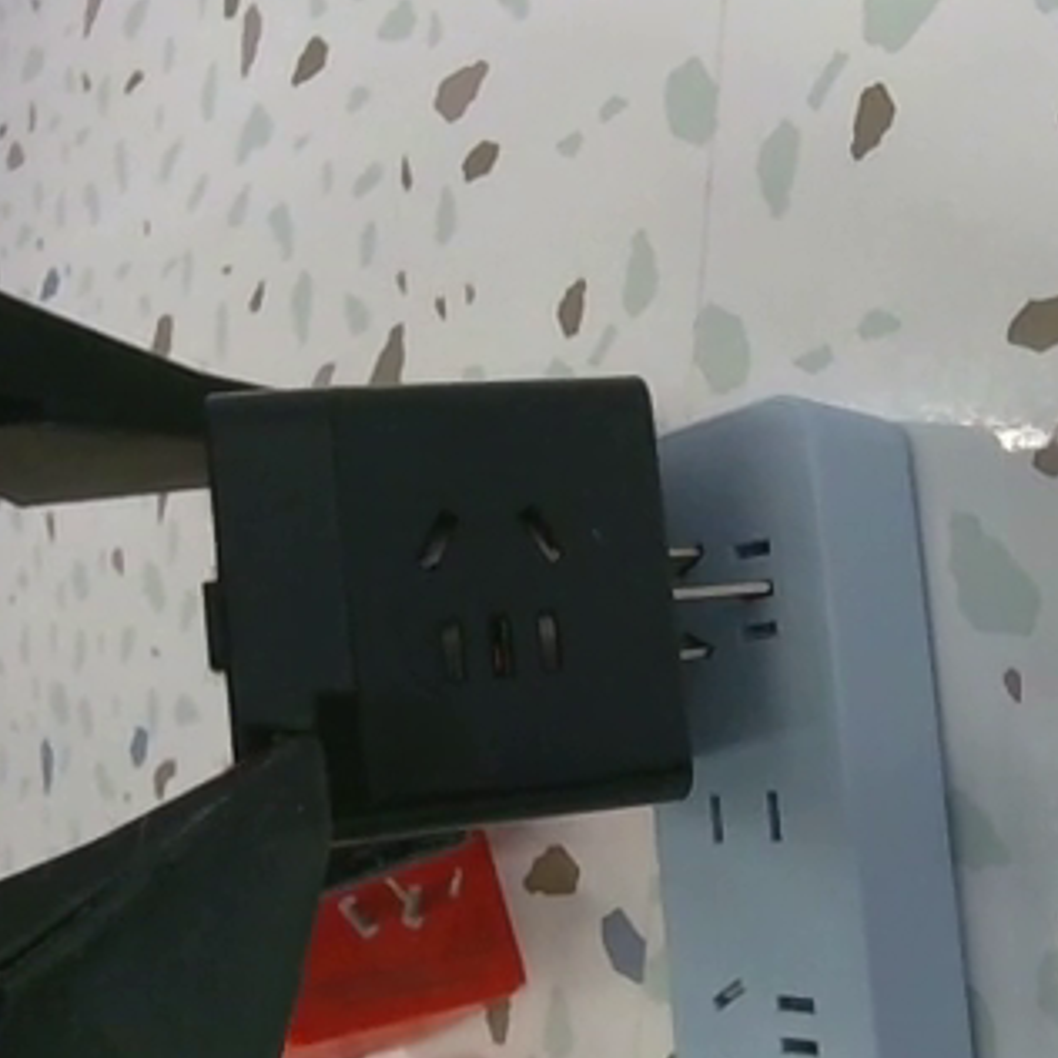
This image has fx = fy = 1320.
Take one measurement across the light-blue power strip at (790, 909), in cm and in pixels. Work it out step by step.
Real span ≈ 4.7 cm
Edge pixels: (668, 923), (955, 892)
Apparent span = √((955 - 668)² + (923 - 892)²) = 289 px
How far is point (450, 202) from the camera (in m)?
0.31
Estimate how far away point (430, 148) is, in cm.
32.0
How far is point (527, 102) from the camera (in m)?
0.29
